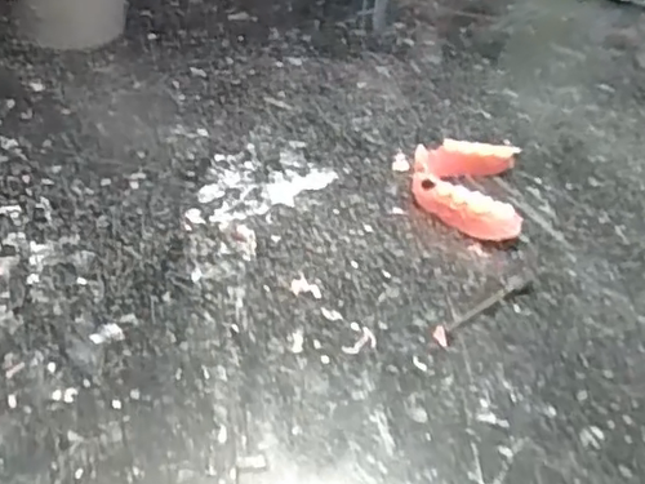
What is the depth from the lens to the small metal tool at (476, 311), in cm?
30.5
